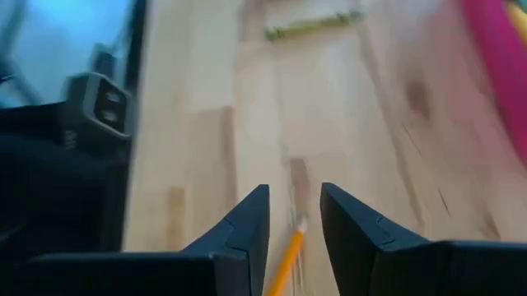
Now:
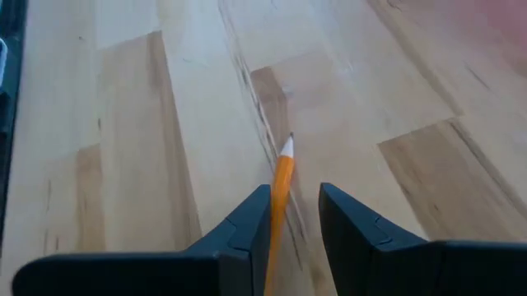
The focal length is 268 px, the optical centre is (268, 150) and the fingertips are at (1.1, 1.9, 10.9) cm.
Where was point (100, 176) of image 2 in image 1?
[183, 211]
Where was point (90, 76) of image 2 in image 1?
[183, 134]
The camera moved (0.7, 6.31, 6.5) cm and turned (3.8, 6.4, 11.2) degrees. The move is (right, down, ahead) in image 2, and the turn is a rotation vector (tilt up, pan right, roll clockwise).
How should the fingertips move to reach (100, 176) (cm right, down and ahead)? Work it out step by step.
Same point in image 1: (183, 211)
Lens distortion: small
Without the rotation = (183, 211) rotated by (-3.8, -6.4, -11.2) degrees = (163, 252)
Shift in y = 252 − 176 = 76 px
Pixels from centre = 252 − 150 = 102 px
Depth = (focal length × move down − pixels from centre × move ahead) / shift = (268 × 6.31 − 102 × 6.5) / 76 = (1691.08 − 663) / 76 = 1028.08 / 76 = 13.5 cm
Right of the camera = (x − centre x) × depth / focal length = (100 − 268) × 13.5 / 268 = -8.5 cm
Down from the camera = (y − centre y) × depth / focal length = (176 − 150) × 13.5 / 268 = 1.3 cm
From the fingertips = (right, down, depth) − fingertips = (-8.5, 1.3, 13.5) − (1.1, 1.9, 10.9) = (-9.6, -0.6, 2.6) cm
Would closing now pinch that exact spot? no
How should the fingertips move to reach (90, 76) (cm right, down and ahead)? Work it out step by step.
Same point in image 1: (183, 134)
Lens distortion: small
Without the rotation = (183, 134) rotated by (-3.8, -6.4, -11.2) degrees = (149, 172)
Shift in y = 172 − 76 = 96 px
Pixels from centre = 172 − 150 = 22 px
Depth = (focal length × move down − pixels from centre × move ahead) / shift = (268 × 6.31 − 22 × 6.5) / 96 = (1691.08 − 143) / 96 = 1548.08 / 96 = 16.1 cm
Right of the camera = (x − centre x) × depth / focal length = (90 − 268) × 16.1 / 268 = -10.7 cm
Down from the camera = (y − centre y) × depth / focal length = (76 − 150) × 16.1 / 268 = -4.4 cm
From the fingertips = (right, down, depth) − fingertips = (-10.7, -4.4, 16.1) − (1.1, 1.9, 10.9) = (-11.8, -6.3, 5.2) cm
Would closing now pinch that exact spot? no
